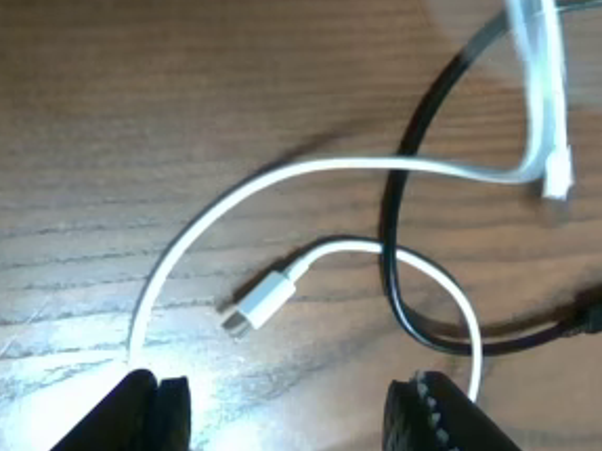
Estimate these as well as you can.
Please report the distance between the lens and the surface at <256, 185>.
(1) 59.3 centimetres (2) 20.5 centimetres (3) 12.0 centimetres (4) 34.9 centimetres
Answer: 2
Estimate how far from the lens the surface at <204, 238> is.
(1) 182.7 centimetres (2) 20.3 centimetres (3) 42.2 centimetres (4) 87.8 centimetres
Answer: 2
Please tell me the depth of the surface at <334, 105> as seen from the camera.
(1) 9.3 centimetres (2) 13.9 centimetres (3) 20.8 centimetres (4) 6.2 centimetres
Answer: 3
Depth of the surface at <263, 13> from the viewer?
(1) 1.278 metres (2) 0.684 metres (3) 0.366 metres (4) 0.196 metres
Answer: 4
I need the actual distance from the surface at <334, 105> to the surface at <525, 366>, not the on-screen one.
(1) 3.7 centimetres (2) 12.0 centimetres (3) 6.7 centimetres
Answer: 2
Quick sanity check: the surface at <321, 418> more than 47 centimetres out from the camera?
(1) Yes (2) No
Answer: 2
